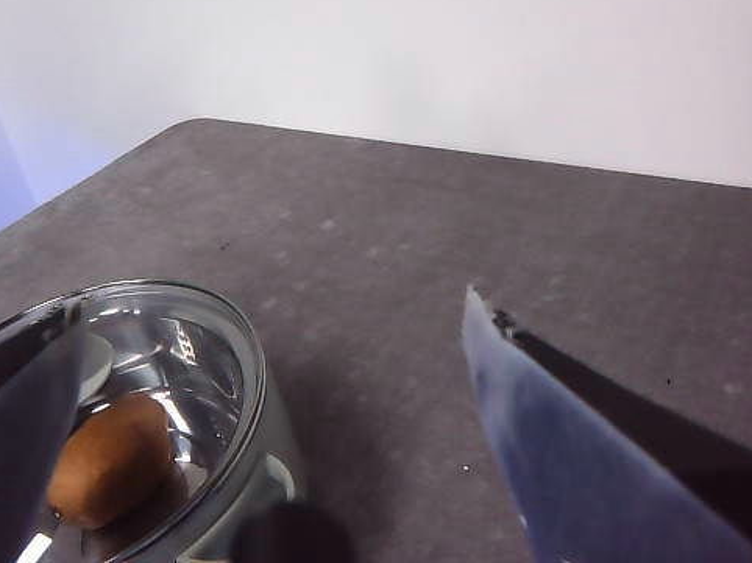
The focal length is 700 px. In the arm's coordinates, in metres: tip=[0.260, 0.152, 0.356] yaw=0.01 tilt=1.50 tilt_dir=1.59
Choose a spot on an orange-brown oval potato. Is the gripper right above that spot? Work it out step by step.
Orange-brown oval potato: pixel (116, 460)
Where the gripper would land: below the image
Offset right in the image ≈ -0.134 m
Offset up in the image ≈ 0.209 m
Image right, in the arm's axes = (cos(yaw), sin(yaw)) = (cos(0.01), sin(0.01)) = (1.000, 0.010)
Image up, in the arm's axes = (-sin(yaw), cos(yaw)) = (-0.010, 1.000)
Move = offset right × image right + offset up × image up = -0.134 × (1.000, 0.010) + 0.209 × (-0.010, 1.000) = (-0.136, 0.208) m
Goal = tip + move = (0.260, 0.152) + (-0.136, 0.208) = (0.124, 0.360) m
Length of the move = √((-0.136)² + 0.208²) = 0.249 m
Lined up (within 0.02 m)? 0.249 ≥ 0.02, so no
